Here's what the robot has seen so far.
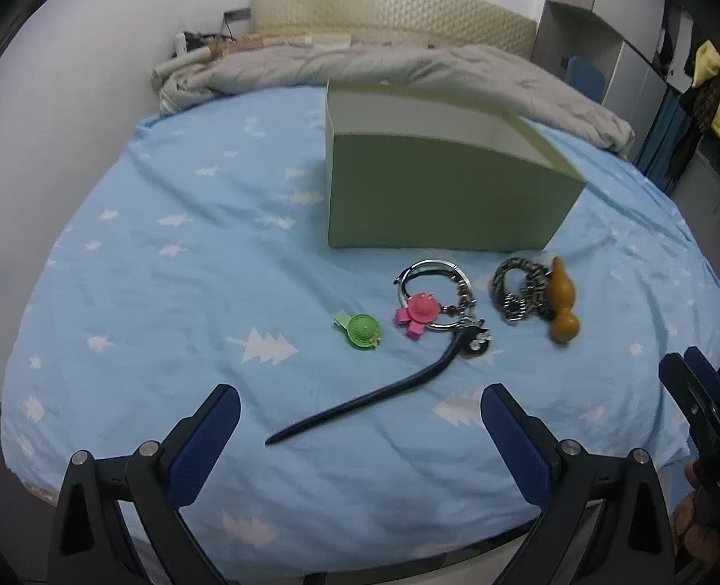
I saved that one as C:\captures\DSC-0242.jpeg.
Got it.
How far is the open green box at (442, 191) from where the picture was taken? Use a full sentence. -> From the look of it, the open green box at (442, 191) is 22 cm from the camera.
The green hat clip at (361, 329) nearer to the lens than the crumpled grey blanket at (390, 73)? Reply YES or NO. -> YES
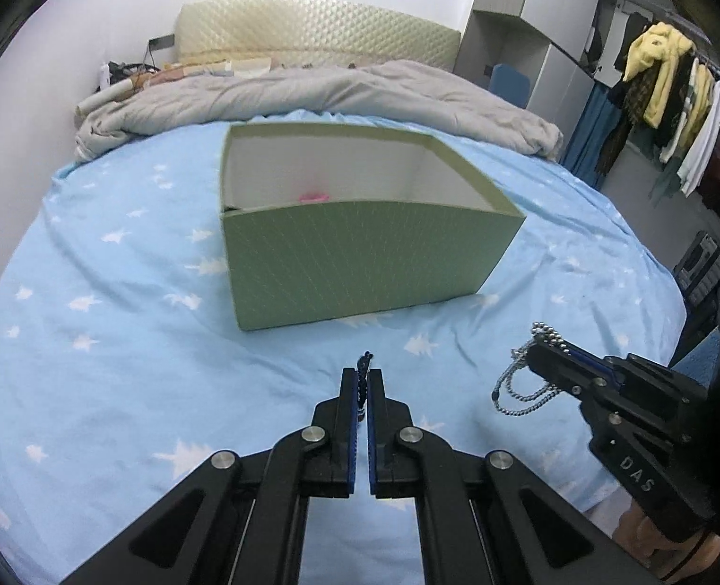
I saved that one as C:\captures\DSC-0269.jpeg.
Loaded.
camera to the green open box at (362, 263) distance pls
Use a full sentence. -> The camera is separated from the green open box at (362, 263) by 21 cm.
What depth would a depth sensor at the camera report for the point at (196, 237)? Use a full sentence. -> The point at (196, 237) sits 28 cm from the camera.
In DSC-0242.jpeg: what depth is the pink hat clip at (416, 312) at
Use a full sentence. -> In camera coordinates, the pink hat clip at (416, 312) has a depth of 22 cm.
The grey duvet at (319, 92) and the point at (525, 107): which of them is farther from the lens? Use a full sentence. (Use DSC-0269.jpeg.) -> Of the grey duvet at (319, 92) and the point at (525, 107), the one with the larger depth is the point at (525, 107).
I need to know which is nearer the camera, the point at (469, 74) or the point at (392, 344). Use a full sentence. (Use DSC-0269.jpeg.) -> Of the point at (469, 74) and the point at (392, 344), the camera is closer to the point at (392, 344).
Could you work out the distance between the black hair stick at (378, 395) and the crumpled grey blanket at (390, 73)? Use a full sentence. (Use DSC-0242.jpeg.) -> A string stretched from the black hair stick at (378, 395) to the crumpled grey blanket at (390, 73) would measure 76 cm.
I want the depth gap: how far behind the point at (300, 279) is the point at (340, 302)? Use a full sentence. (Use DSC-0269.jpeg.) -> The depth of the point at (340, 302) exceeds that of the point at (300, 279) by 3 cm.
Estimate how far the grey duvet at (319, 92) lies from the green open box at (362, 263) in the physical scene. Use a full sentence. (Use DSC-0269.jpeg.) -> The distance from the green open box at (362, 263) to the grey duvet at (319, 92) is 63 cm.
